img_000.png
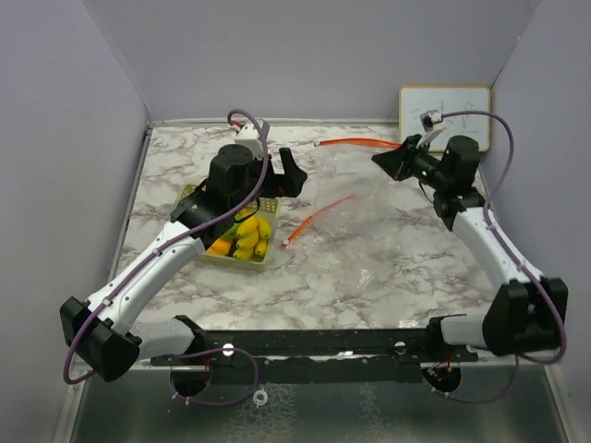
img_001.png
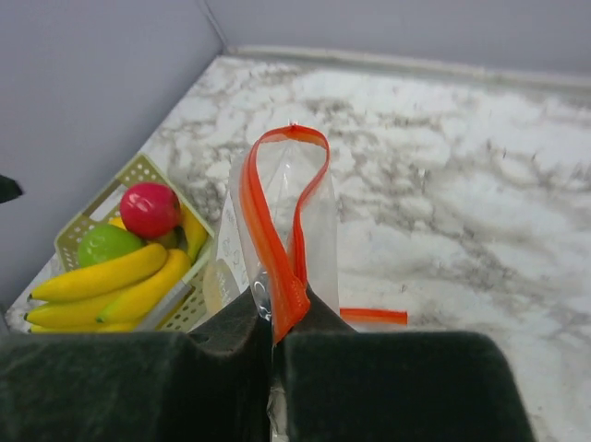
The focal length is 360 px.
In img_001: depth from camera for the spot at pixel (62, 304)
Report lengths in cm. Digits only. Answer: 39.7
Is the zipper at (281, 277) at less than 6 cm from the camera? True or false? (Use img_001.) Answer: False.
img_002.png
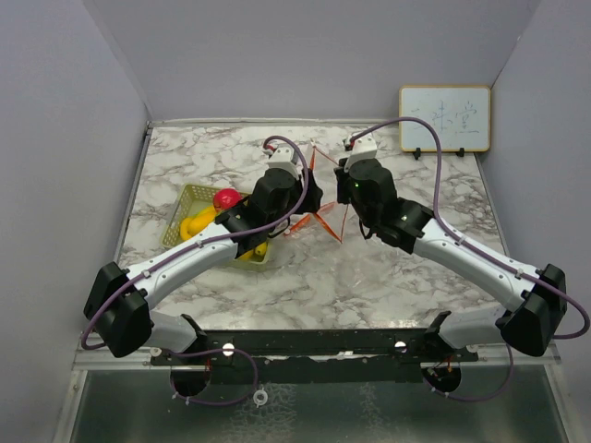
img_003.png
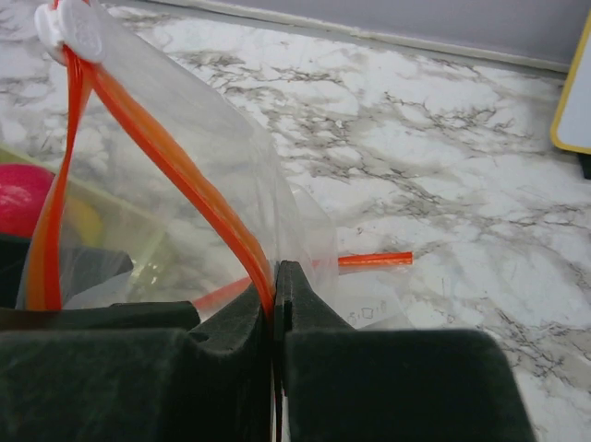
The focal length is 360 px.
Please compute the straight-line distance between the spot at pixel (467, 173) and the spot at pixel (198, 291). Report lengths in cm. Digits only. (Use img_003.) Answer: 35.2
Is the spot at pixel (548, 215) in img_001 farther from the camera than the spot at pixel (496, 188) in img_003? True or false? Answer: False.
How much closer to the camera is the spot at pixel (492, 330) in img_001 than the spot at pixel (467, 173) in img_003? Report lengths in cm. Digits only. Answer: 11.3
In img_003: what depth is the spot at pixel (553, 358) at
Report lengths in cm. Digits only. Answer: 36.8
